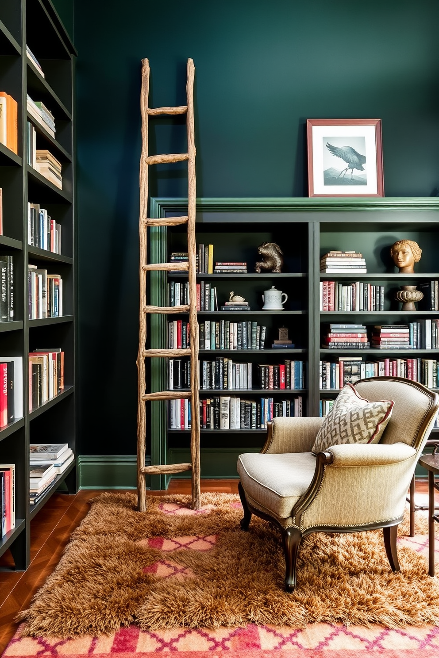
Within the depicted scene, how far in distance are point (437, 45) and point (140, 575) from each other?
396cm

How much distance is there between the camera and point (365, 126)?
11.2ft

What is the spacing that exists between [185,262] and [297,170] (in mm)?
1124

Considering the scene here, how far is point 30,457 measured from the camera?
279 cm

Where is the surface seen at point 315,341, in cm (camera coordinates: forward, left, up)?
(325, -66, -8)

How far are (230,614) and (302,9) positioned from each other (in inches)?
150

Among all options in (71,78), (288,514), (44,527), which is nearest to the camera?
(288,514)

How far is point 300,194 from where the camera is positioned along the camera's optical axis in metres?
3.41

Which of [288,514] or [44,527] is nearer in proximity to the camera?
[288,514]

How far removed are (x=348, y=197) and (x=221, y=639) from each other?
8.85 feet

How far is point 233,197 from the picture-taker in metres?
3.36

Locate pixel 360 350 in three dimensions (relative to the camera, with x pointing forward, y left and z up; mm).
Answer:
(3312, -991, -154)

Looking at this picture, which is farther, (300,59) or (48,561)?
(300,59)

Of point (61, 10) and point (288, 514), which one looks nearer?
point (288, 514)

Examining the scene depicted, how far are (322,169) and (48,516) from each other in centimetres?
294

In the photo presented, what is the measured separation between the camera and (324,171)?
134 inches

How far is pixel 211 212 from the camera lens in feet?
10.6

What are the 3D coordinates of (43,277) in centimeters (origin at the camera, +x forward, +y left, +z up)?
(268, 100, 29)

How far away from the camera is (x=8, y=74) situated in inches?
85.2

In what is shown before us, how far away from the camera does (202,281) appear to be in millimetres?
3396

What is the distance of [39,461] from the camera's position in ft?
9.29

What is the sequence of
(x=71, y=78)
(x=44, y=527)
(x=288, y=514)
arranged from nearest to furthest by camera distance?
(x=288, y=514) < (x=44, y=527) < (x=71, y=78)

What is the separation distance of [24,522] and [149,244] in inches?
76.0
